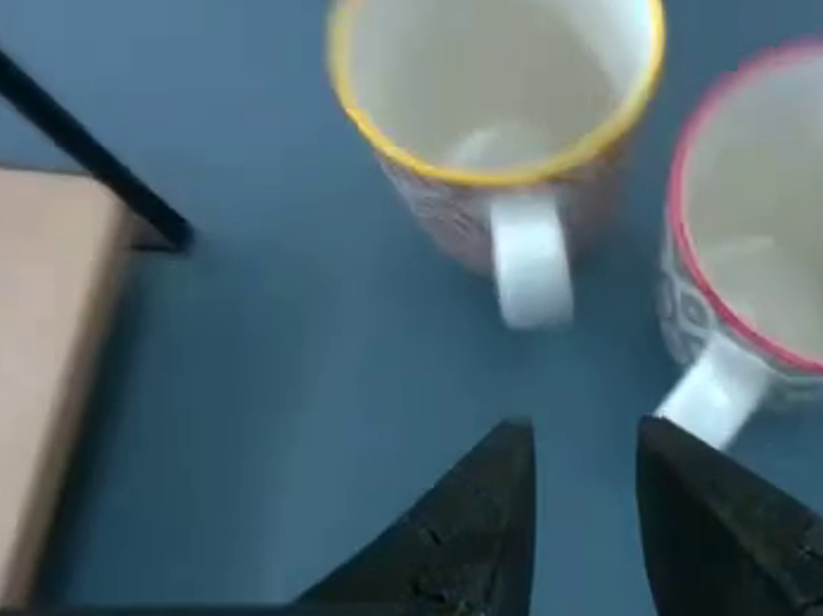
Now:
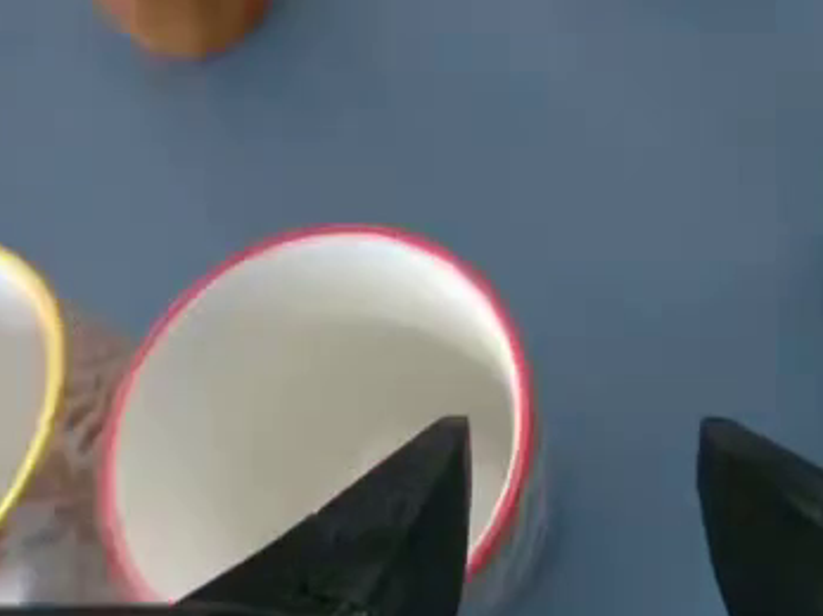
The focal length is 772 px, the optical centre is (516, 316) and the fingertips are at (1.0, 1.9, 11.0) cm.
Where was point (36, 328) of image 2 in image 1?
[641, 31]
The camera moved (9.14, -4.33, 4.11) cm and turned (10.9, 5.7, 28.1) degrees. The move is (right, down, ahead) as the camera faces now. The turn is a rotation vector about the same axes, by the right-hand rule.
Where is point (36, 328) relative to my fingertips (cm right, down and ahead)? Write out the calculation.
In image 1: (641, 31)
Lens distortion: small
Without the rotation = (641, 31) rotated by (-10.9, -5.7, -28.1) degrees = (455, 179)
Shift in x = 455 − 36 = 419 px
Pixels from centre = 455 − 516 = -61 px
Depth = (focal length × move right − pixels from centre × move ahead) ÷ shift = (772 × 9.14 − (-61) × 4.11) ÷ 419 = (7056.08 − (-250.71)) ÷ 419 = 7306.79 ÷ 419 = 17.4 cm
Right of the camera = (x − centre x) × depth ÷ focal length = (36 − 516) × 17.4 ÷ 772 = -10.8 cm
Down from the camera = (y − centre y) × depth ÷ focal length = (328 − 316) × 17.4 ÷ 772 = 0.3 cm
From the fingertips = (right, down, depth) − fingertips = (-10.8, 0.3, 17.4) − (1.0, 1.9, 11.0) = (-11.8, -1.6, 6.4) cm
Between the fingers? no
